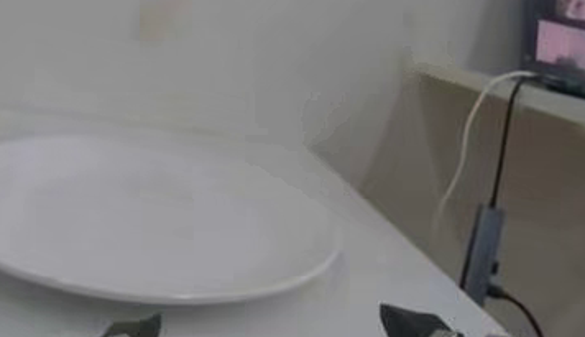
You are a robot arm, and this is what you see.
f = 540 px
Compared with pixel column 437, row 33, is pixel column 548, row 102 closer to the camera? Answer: Yes.
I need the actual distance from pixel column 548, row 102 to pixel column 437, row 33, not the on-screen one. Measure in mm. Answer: 290 millimetres.
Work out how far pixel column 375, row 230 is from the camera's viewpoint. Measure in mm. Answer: 540 millimetres.
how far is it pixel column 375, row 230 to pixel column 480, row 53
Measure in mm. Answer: 461 millimetres.
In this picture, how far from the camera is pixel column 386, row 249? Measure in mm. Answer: 502 millimetres.
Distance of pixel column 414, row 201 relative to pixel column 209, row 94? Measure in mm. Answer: 382 millimetres.
